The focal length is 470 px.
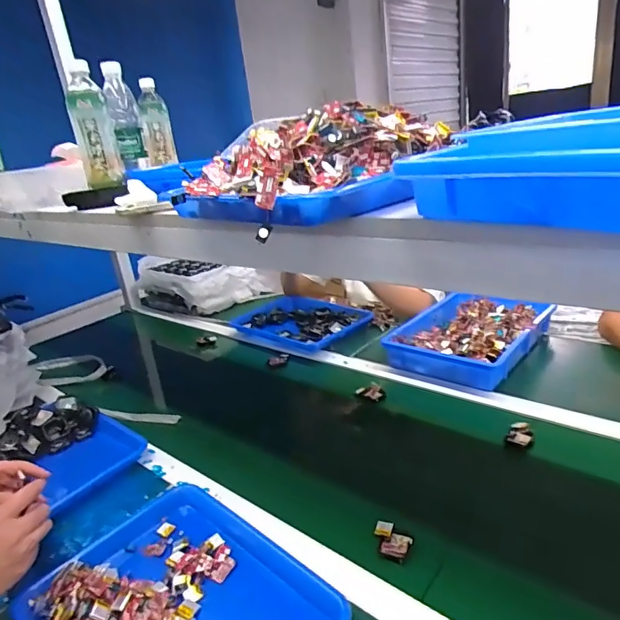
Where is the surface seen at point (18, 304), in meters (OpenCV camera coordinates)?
(-0.631, -0.011, 1.023)

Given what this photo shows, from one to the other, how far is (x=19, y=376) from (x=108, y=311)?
1.15 m

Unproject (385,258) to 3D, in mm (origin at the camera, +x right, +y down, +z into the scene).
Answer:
(67, -46, 424)

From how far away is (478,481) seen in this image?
0.74 metres

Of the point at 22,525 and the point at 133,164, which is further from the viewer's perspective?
the point at 133,164

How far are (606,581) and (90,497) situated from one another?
766 mm

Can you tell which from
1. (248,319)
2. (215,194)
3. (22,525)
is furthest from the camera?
(248,319)

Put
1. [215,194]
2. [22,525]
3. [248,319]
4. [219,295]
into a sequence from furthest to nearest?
1. [219,295]
2. [248,319]
3. [22,525]
4. [215,194]

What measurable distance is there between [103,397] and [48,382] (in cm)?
13.9

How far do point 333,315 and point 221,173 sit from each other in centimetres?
79.0

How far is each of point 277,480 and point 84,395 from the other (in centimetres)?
47.3

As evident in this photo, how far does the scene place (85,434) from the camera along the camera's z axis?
34.58 inches

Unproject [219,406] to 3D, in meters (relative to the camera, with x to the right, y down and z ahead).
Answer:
(-0.286, 0.306, 1.504)

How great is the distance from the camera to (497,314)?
1.01 metres

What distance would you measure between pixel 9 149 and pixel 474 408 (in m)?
1.42

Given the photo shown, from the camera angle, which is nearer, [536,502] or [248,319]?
[536,502]

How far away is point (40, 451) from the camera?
0.84 m

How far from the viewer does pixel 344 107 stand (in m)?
0.45

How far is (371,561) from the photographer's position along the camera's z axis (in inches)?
21.73

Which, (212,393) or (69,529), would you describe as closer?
(69,529)

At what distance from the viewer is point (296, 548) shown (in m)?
0.71

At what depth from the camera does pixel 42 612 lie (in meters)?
0.53

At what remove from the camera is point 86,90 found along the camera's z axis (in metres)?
0.73
